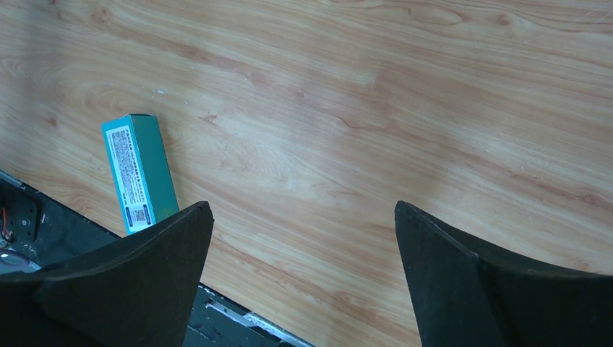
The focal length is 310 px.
Q1. Need depth of pixel (418, 322) from the camera.
A. 2.9 inches B. 4.7 inches
A1. B

Q2. What depth would a depth sensor at the camera report for pixel (289, 152)?
A. 20.0 inches B. 8.3 inches C. 12.9 inches D. 31.2 inches
A2. C

Q3. Is pixel (346, 249) less than 20 inches away from where the picture was taken?
A. Yes B. No
A3. A

Q4. Say whether pixel (24, 184) sits closer to the lens than pixel (236, 110) does.
A. No B. Yes
A4. A

